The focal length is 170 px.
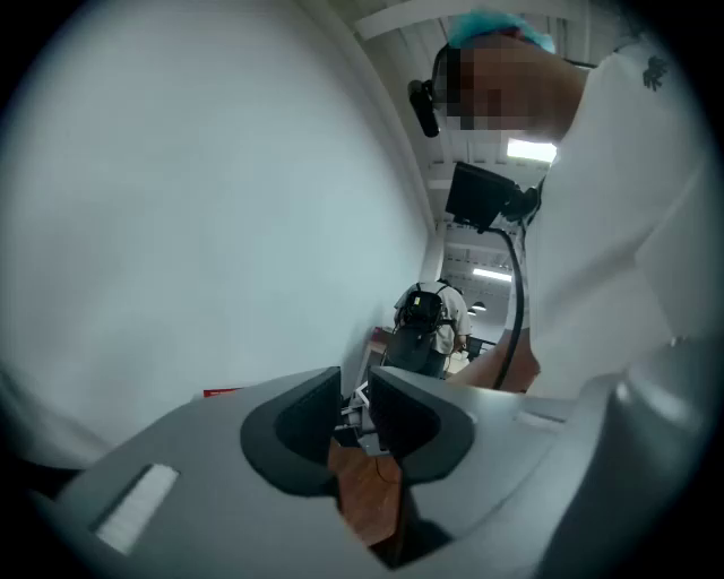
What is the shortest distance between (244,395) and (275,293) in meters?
0.58

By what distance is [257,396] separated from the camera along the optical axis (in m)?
0.06

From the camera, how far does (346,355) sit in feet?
3.33

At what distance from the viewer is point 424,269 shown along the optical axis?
2.15 m

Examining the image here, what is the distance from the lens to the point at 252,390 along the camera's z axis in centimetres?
6.5

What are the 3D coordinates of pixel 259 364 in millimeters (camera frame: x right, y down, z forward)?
(-393, 290, 562)

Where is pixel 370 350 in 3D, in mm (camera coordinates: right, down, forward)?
(53, 425, 1141)

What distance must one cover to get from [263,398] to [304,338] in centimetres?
72.3

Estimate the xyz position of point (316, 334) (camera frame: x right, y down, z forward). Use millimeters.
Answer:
(-221, 216, 778)

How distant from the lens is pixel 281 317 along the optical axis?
61.3 centimetres

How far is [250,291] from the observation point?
0.50 meters

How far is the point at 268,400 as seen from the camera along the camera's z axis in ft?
0.20

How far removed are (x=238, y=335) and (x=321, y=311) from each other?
0.38 m

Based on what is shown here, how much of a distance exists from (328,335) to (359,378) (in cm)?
53.4

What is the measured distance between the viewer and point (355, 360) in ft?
3.65

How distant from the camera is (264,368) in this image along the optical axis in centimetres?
57.9
